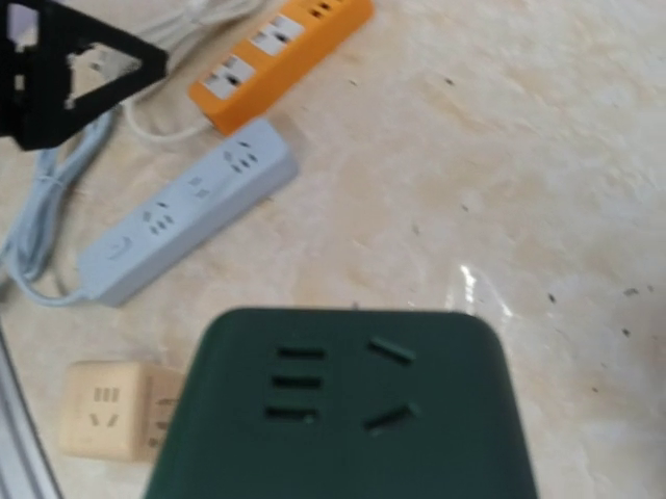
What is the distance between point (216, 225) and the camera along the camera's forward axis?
35.9cm

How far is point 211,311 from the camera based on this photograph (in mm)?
345

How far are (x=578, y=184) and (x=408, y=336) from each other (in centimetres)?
26.2

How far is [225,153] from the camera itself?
0.358m

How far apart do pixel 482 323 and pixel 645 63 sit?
328mm

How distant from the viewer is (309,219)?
0.349 metres

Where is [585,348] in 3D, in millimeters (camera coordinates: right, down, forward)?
(138, 53, 266)

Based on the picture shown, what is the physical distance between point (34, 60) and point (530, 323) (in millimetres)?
277

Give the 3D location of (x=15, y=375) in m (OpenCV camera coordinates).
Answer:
(-0.247, 0.099, 0.377)

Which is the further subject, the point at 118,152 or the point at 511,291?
the point at 118,152

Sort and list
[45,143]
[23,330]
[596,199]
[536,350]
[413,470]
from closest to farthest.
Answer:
1. [413,470]
2. [45,143]
3. [536,350]
4. [596,199]
5. [23,330]

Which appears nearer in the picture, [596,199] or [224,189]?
[596,199]

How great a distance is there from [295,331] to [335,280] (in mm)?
241

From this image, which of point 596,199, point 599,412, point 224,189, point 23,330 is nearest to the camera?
point 599,412

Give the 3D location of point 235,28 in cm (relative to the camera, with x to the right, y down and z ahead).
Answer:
(-8.3, -19.8, 45.2)

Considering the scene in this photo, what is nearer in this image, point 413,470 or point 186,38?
point 413,470

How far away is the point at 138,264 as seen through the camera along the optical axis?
34.6cm

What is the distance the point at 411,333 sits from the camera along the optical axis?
3.43 inches

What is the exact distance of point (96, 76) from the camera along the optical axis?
49.3 centimetres

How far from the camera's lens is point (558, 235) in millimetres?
295

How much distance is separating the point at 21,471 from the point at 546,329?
1.213ft

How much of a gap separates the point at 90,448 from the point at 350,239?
0.648 ft

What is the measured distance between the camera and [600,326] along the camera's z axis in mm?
268
